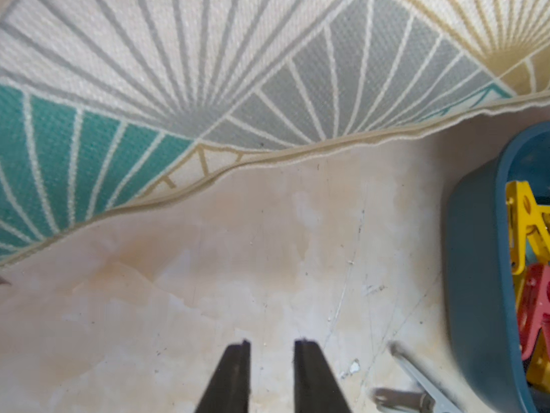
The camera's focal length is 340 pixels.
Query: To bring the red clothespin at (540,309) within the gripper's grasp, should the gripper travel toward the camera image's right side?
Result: Yes
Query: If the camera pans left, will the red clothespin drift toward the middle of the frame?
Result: No
